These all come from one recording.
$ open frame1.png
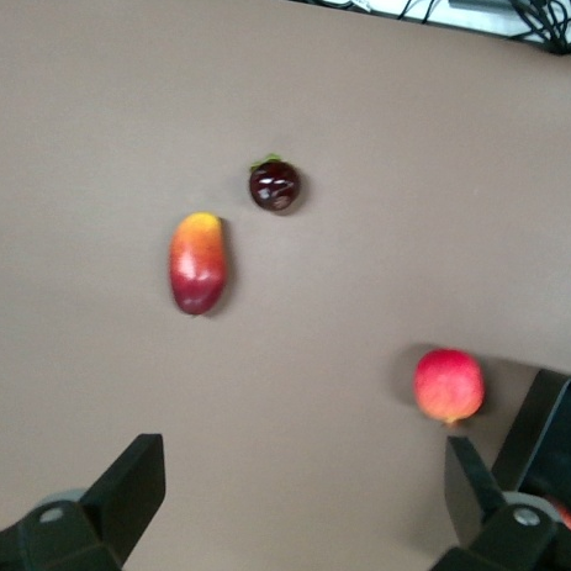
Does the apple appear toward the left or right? Right.
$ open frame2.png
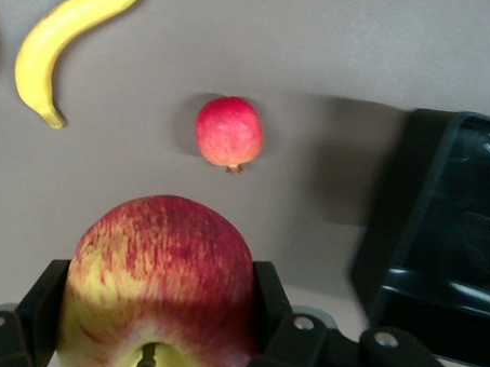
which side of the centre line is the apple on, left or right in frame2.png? Left.
